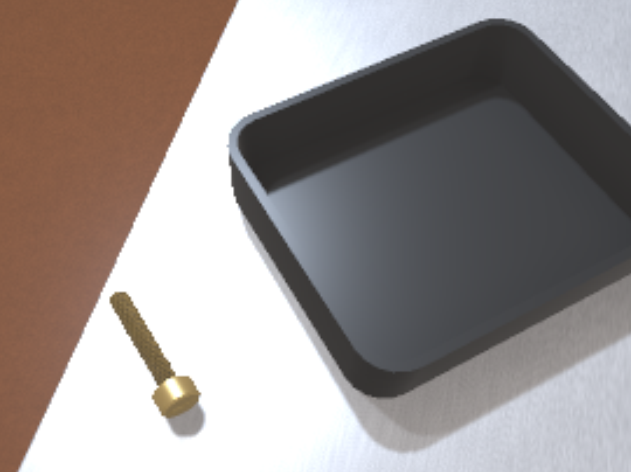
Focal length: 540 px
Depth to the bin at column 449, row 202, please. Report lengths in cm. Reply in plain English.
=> The bin at column 449, row 202 sits about 47.5 cm away.
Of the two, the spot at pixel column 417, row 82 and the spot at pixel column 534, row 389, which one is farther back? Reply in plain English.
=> I think the spot at pixel column 417, row 82.
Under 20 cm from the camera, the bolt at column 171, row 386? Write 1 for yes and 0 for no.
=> 0
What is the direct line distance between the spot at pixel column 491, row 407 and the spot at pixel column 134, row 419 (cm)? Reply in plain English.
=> About 25.3 cm apart.
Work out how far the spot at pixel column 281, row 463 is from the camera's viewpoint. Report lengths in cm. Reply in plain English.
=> 34.1 cm.
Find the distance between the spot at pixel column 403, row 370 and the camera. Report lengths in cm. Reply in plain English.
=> Maybe 33.1 cm.
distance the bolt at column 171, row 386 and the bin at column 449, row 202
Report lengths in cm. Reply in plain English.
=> roughly 27.5 cm
